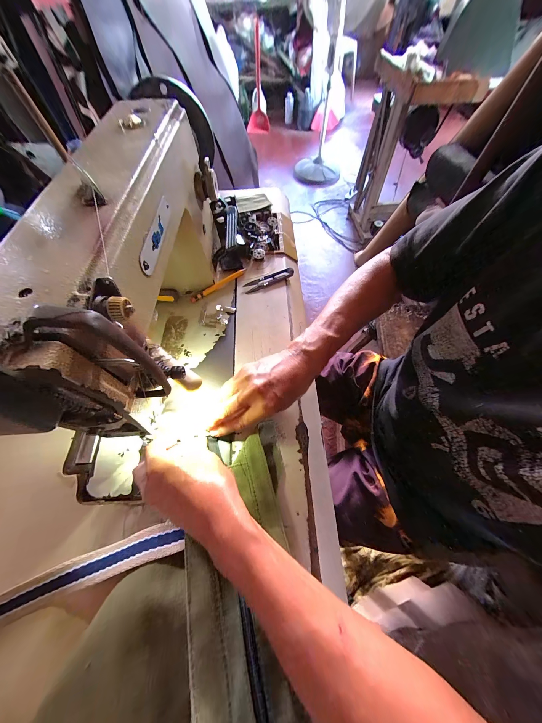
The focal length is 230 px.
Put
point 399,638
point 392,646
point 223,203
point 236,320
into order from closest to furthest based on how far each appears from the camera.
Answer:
1. point 392,646
2. point 236,320
3. point 223,203
4. point 399,638

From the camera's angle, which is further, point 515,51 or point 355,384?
point 515,51

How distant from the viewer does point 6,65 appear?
1.265 ft

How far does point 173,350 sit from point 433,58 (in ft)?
5.689

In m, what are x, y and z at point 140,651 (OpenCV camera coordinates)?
(-0.105, 0.233, 0.185)

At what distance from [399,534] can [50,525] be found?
1.626 feet

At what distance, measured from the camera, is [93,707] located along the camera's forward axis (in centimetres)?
17.3

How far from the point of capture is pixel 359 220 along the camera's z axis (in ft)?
5.723

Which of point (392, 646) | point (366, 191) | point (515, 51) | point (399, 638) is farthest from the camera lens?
point (366, 191)

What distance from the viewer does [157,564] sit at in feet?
0.719

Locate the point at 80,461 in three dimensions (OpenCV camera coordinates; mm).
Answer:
(-244, 128, 295)

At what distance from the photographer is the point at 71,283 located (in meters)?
0.139

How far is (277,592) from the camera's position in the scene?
0.162m

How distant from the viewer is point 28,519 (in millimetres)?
271

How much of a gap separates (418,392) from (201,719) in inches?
13.70

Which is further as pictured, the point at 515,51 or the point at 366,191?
the point at 366,191

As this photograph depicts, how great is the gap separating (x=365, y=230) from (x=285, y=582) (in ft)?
6.732

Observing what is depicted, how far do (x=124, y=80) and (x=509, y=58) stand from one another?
1.639 metres

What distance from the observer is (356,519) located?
392 millimetres

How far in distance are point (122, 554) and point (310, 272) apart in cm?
167.2

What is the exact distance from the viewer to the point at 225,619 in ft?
0.606

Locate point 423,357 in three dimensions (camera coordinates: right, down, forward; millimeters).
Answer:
(204, -5, 308)

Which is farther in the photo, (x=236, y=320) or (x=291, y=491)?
(x=236, y=320)
